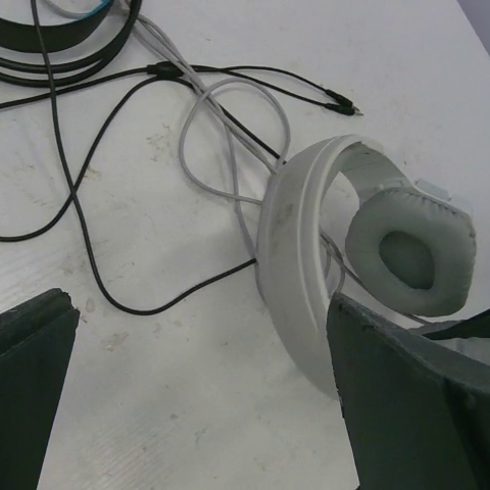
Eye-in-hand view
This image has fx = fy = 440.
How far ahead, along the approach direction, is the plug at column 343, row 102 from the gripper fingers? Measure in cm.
34.5 centimetres

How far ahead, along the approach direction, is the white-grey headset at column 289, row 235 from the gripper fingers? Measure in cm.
7.6 centimetres

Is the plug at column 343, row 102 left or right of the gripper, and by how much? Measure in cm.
14.3 centimetres to the right

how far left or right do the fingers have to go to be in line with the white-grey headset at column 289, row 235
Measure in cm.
4.6 centimetres to the right

